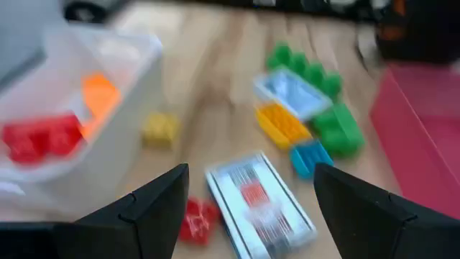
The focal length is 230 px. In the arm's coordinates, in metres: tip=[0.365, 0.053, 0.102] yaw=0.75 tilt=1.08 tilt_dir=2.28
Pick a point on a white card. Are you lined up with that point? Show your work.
White card: pixel (259, 201)
Where the gripper would land if lowered straight down: (237, 241)
Offset right in the image ≈ 0.019 m
Offset up in the image ≈ 0.034 m
Image right, in the arm's axes = (cos(yaw), sin(yaw)) = (cos(0.75), sin(0.75)) = (0.732, 0.682)
Image up, in the arm's axes = (-sin(yaw), cos(yaw)) = (-0.682, 0.732)
Move = offset right × image right + offset up × image up = 0.019 × (0.732, 0.682) + 0.034 × (-0.682, 0.732) = (-0.009, 0.038) m
Target = tip + move = (0.365, 0.053) + (-0.009, 0.038) = (0.356, 0.091) m
Length of the move = √((-0.009)² + 0.038²) = 0.039 m
Lined up (within 0.02 m)? 0.039 ≥ 0.02, so no
